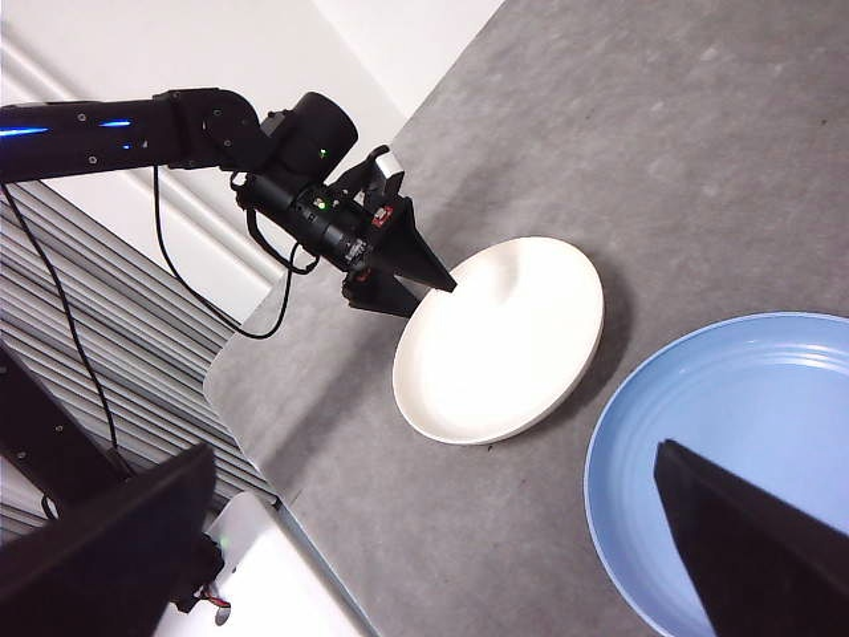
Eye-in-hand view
Moving the blue plate at pixel <750, 390> horizontally to reach the white plate at pixel <494, 352>: right or left? left
Would advancing the gripper 50 centimeters along its pointing direction leave the fingertips short of the point level with the blue plate at pixel <750, 390>? no
